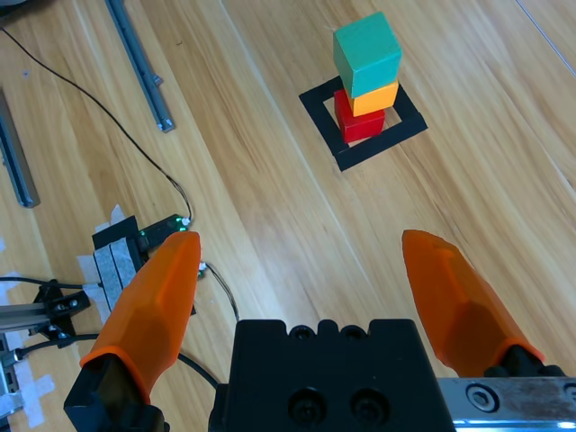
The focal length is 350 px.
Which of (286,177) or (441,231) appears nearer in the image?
(441,231)

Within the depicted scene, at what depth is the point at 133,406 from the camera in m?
0.085

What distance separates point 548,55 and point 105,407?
47.8 centimetres

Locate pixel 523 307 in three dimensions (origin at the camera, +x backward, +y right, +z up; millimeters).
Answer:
(-331, 223, -79)

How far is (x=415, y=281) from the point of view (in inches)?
5.27

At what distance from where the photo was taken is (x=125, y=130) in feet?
1.376

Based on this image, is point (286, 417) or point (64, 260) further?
point (64, 260)

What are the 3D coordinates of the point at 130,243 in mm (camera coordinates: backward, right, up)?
(-374, -167, -21)

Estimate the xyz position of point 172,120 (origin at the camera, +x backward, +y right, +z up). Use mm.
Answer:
(-413, -136, 121)

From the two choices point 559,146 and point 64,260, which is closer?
point 559,146

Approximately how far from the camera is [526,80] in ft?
1.197

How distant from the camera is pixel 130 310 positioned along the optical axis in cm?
9.5

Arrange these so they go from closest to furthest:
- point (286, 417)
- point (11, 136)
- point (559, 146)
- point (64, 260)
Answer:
point (286, 417) → point (559, 146) → point (64, 260) → point (11, 136)

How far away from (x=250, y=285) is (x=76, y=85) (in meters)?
0.337

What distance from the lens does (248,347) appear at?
7.7cm

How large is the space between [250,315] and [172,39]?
345mm

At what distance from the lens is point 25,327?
0.343m

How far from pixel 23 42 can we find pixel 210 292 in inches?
16.52

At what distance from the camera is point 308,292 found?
1.182ft

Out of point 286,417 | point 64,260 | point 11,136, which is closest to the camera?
point 286,417

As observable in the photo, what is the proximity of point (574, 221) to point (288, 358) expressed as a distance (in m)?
0.381

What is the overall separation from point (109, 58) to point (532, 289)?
1.779 feet

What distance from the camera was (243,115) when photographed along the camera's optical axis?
15.82 inches
